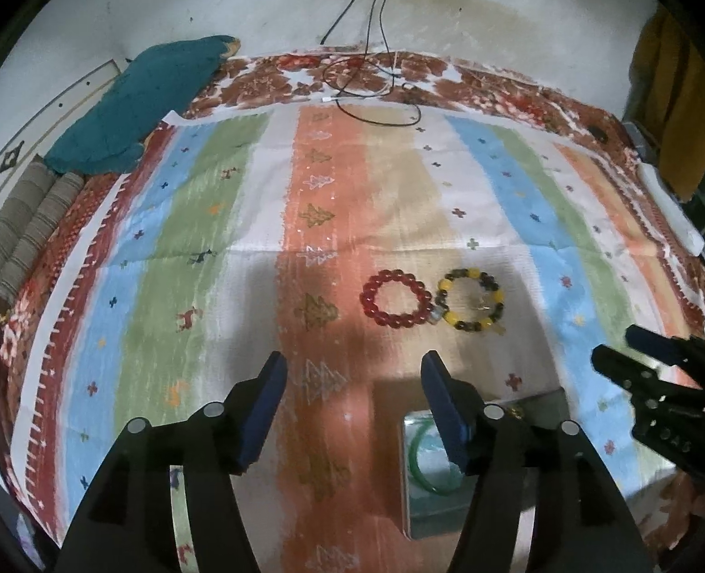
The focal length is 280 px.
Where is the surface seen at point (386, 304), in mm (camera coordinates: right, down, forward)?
(34, 18, 274)

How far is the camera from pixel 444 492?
177mm

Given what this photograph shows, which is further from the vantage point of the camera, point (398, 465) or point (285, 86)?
point (285, 86)

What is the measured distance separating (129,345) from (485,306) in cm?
39.5

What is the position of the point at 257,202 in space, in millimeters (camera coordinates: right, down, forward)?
(-125, -111, 342)

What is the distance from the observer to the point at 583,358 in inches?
9.46

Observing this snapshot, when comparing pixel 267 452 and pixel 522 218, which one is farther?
pixel 522 218

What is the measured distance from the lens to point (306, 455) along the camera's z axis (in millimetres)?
190

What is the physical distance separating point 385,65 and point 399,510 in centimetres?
94.6

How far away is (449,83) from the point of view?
61.2 cm

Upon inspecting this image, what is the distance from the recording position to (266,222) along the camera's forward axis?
1.057 feet

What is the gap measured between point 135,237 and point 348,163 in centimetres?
34.0

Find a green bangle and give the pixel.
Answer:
(428,470)

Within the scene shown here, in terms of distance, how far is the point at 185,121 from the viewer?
49.0cm

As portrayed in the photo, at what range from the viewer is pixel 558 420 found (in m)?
0.159

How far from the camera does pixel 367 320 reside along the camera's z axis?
0.864ft

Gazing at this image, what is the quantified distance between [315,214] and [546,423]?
33.3cm

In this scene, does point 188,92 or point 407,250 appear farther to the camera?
point 188,92
